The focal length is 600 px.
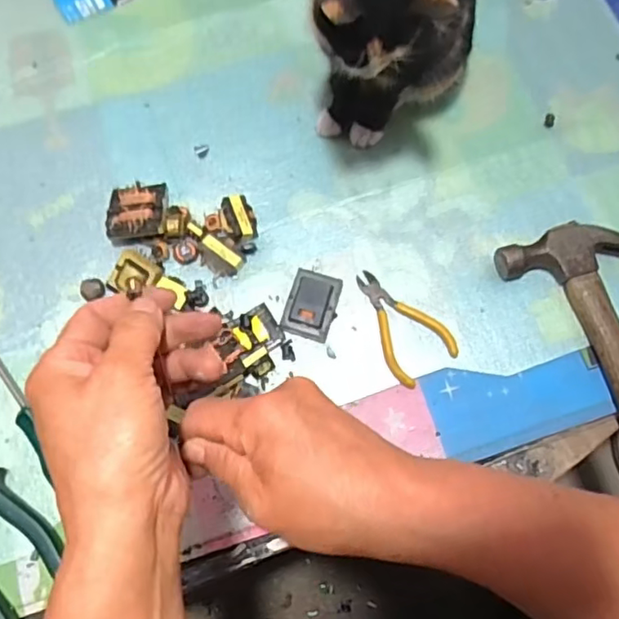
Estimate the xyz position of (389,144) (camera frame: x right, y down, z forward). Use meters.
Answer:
(0.076, -0.157, 0.569)

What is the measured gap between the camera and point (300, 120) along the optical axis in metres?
0.580

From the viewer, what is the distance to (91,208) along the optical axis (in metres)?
0.560

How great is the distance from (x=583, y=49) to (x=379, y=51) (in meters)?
0.312

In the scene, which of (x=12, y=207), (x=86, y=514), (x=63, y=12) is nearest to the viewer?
(x=86, y=514)

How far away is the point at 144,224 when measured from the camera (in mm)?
523

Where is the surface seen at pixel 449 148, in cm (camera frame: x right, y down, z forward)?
(13.2, -15.2, 56.6)

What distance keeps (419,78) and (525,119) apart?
136mm

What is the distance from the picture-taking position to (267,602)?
2.350 feet

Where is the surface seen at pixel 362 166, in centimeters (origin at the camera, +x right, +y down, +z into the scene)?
(4.9, -13.5, 56.4)

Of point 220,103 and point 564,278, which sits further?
point 220,103

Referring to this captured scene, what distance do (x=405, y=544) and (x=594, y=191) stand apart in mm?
419

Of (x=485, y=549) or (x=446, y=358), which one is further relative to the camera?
(x=446, y=358)

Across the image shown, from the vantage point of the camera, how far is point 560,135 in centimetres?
56.9

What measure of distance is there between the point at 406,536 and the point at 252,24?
54.1 cm

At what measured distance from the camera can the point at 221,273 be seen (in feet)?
1.754

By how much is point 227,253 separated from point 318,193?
104 mm

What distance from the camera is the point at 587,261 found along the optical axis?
1.663ft

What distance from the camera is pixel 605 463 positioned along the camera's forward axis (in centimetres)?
76.3

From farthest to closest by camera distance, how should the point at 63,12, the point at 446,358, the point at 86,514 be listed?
1. the point at 63,12
2. the point at 446,358
3. the point at 86,514

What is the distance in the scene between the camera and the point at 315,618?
0.708 metres

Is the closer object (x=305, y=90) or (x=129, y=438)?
(x=129, y=438)

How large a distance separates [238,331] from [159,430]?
0.247 m
